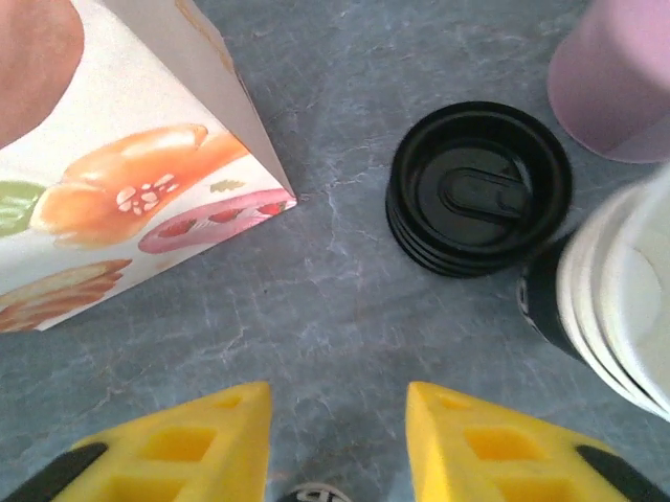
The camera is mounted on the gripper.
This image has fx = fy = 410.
**Measure the width of the black lid from the image. Answer in metres. Use a full sentence.**
To fit around the black lid, the fingers should spread 0.090 meters.

**How far is the pink cup from me, looking through this camera? Answer in metres. Use a full sentence.**
In this image, the depth of the pink cup is roughly 0.204 meters.

**Estimate the distance between the camera and the black lid. Answer in metres. Use a full sentence.**
The black lid is at a depth of 0.224 meters.

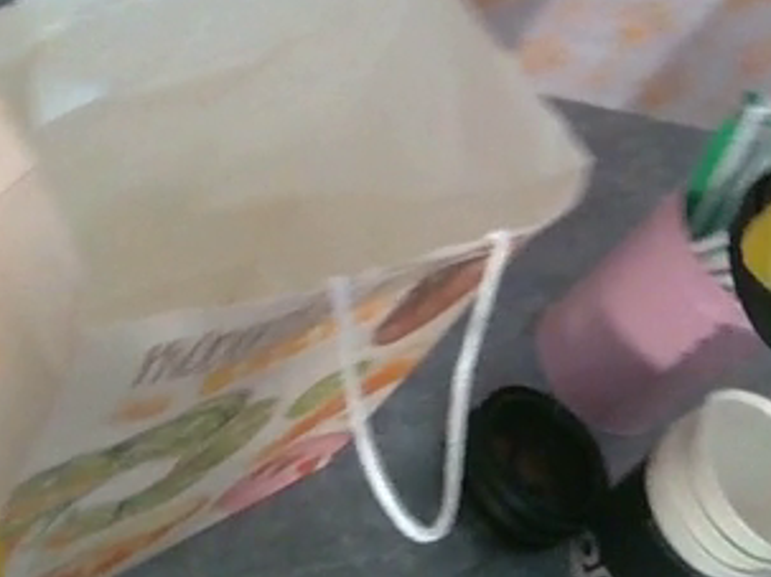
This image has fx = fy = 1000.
**How far is the black lid located at (538,479) from me, looking through this camera? Answer in metres. Use a full sentence.**
In this image, the depth of the black lid located at (538,479) is roughly 0.578 meters.

**Estimate the distance between the camera and the printed paper bag. Answer in metres. Use a full sentence.**
The printed paper bag is at a depth of 0.423 meters.

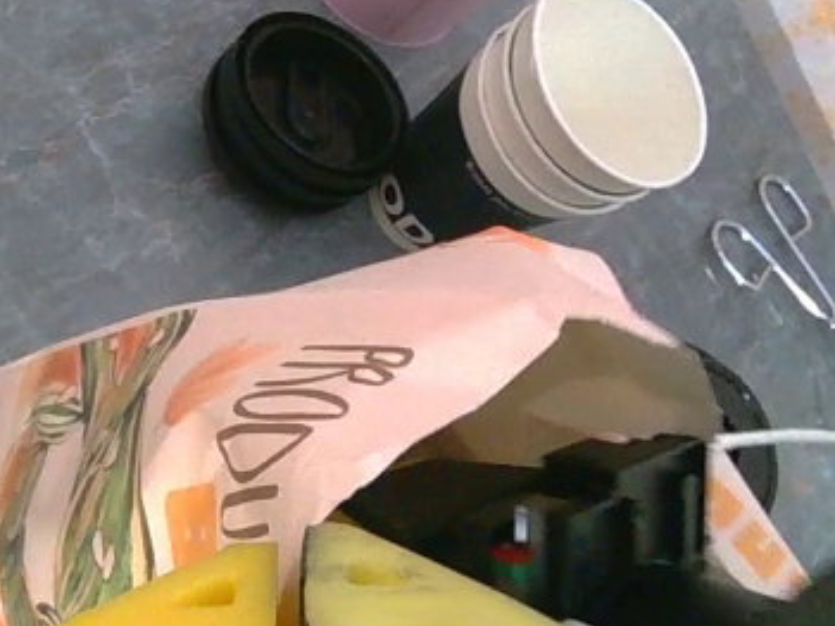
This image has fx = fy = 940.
**How far is the black lid located at (308,115) from me, looking through this camera? Answer in metres. Use a full sentence.**
In this image, the depth of the black lid located at (308,115) is roughly 0.430 meters.

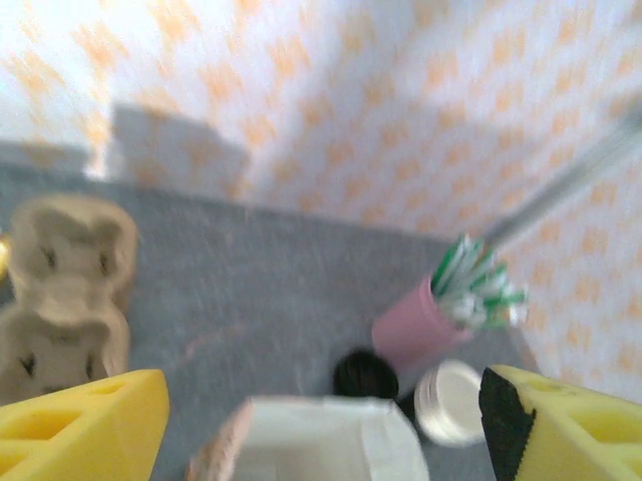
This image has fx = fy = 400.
**How far is the paper bag located at (375,450) from me, looking through this camera? Answer in metres. Use a full sentence.**
In this image, the depth of the paper bag located at (375,450) is roughly 0.313 meters.

